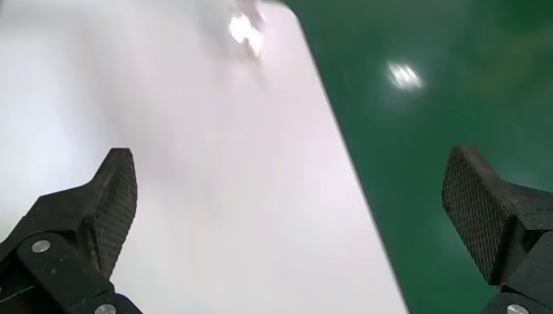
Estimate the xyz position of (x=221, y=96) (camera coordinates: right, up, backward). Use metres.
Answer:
(-0.091, 0.099, -0.791)

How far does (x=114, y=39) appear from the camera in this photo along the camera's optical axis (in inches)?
32.98

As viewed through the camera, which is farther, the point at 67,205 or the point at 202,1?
the point at 202,1

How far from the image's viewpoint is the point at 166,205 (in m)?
0.639

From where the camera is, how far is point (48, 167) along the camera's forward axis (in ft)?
2.108

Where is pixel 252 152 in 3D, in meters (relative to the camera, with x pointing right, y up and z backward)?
(-0.036, 0.007, -0.724)

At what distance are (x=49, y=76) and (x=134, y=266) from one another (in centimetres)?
36.4

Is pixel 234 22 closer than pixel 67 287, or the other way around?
pixel 67 287

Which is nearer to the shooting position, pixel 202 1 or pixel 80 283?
pixel 80 283

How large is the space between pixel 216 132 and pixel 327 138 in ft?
0.574

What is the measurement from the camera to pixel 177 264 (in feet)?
1.930

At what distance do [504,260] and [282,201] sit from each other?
55.9 cm

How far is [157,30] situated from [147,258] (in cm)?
46.1

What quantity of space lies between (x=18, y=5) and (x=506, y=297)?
38.27 inches

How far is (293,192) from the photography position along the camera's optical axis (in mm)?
691

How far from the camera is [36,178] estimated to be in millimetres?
627

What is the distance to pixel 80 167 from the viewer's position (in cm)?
65.2

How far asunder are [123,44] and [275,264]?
0.479 metres

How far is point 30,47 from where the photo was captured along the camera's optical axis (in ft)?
2.588

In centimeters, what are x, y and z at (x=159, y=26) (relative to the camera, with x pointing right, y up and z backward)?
(-21.6, 24.2, -88.7)

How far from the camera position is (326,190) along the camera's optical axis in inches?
27.72
